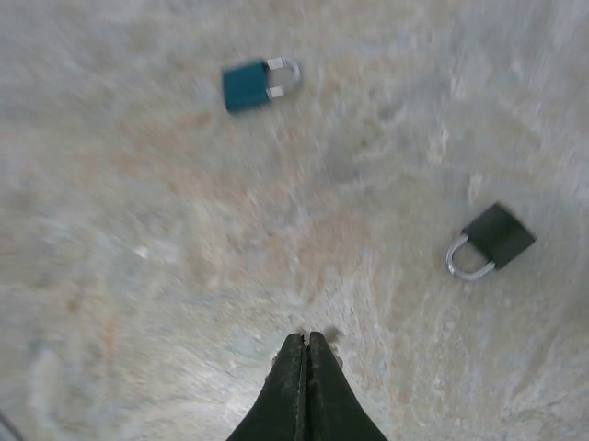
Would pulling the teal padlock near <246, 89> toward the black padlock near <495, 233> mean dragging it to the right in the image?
Yes.

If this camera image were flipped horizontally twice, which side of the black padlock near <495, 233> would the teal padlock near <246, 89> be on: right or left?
Left.

